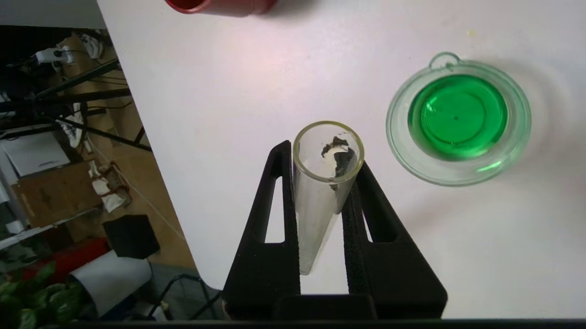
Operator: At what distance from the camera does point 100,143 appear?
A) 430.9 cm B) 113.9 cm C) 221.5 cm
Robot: C
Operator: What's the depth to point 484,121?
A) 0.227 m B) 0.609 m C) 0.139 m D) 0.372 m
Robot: A
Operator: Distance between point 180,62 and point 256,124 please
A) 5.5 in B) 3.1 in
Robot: A
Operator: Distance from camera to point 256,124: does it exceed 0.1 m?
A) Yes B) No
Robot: A
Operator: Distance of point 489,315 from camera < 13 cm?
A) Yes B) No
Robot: B
